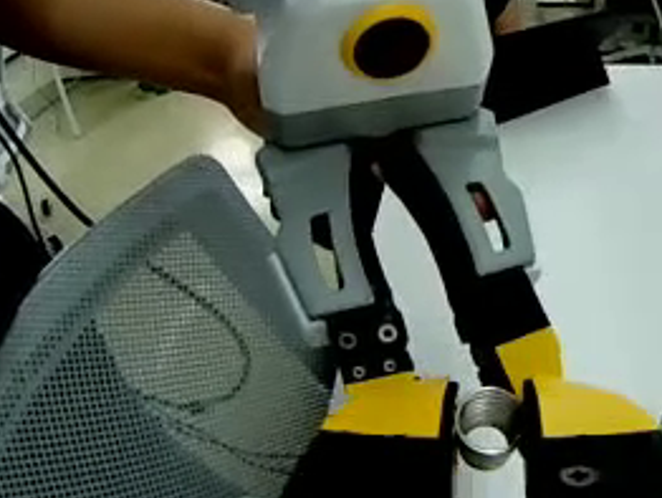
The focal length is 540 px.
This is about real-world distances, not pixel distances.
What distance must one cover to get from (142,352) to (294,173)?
175 millimetres

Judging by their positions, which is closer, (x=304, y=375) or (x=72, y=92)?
(x=304, y=375)

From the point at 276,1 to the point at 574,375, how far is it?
291 mm

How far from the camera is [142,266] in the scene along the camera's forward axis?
30.1 centimetres

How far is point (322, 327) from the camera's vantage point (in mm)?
166

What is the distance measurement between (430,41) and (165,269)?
225 millimetres

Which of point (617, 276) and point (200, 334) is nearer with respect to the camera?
point (200, 334)

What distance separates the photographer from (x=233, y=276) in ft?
1.15

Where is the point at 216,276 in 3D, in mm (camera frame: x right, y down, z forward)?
(-75, 20, 341)

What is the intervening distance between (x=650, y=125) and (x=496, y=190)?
50.5 centimetres

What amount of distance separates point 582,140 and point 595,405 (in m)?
0.53

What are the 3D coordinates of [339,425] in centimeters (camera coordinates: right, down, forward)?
(0.0, 3.2, 9.3)

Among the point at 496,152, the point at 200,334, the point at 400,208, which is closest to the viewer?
the point at 496,152

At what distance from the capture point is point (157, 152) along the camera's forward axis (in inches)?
99.29

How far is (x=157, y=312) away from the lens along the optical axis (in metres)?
0.30

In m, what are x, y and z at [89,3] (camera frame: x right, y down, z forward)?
(-0.152, -0.129, 0.270)

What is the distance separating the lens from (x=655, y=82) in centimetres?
62.4

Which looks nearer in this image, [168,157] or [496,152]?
[496,152]

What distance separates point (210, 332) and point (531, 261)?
0.23 m

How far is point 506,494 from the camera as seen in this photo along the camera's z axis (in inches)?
10.64

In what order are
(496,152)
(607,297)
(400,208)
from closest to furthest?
1. (496,152)
2. (607,297)
3. (400,208)

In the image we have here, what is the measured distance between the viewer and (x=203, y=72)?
257 mm

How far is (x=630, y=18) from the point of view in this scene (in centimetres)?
209.1
